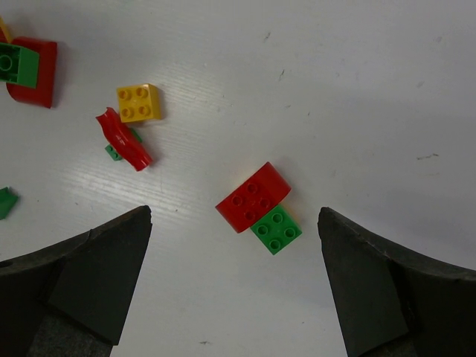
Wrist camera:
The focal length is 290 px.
As the wrist camera sees it, which direction, left or right, takes the gripper away from contact with the red curved lego at pixel (117, 134)?
(a) right
(b) left
a
Viewed in portrait after an anticlockwise quarter-turn, does the yellow lego at pixel (139, 104) lie toward the bottom or top?
(a) bottom
(b) top
a
On which side should I place a label so it sits over the red curved lego at pixel (117, 134), left or right?
(a) right
(b) left
b
